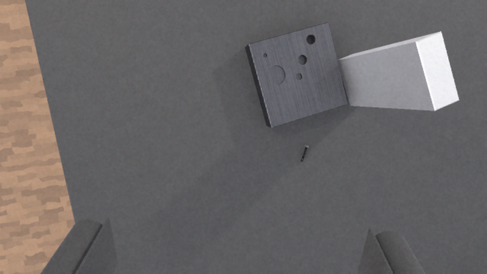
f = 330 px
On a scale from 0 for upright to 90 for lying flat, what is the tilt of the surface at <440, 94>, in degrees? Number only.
90
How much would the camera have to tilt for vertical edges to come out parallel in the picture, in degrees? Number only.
78
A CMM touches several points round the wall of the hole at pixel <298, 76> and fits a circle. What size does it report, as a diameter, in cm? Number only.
0.7
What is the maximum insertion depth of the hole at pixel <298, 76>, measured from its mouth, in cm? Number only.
0.4
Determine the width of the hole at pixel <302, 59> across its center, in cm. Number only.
1.0
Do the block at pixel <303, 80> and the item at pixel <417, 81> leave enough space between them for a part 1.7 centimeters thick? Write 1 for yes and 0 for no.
0
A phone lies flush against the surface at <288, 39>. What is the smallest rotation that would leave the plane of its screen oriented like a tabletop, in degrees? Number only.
0
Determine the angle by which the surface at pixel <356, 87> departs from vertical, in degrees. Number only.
0
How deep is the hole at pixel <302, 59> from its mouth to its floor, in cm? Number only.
0.7
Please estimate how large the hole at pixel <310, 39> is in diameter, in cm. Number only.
1.0
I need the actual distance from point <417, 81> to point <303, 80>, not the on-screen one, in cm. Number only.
11.1
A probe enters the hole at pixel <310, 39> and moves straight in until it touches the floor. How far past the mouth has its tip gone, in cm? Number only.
1.1
